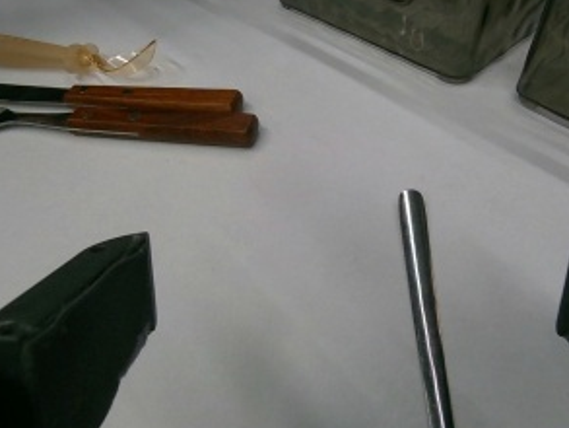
Point [558, 253] — depth?
About 14.0 centimetres

Does point [459, 310] lie beyond 30 centimetres of the camera?
No

What depth does the camera see point [437, 339] at?
About 12.8 centimetres

Ranking point [459, 290] and point [129, 119] by distance from the camera, which comes out farther?
Point [129, 119]

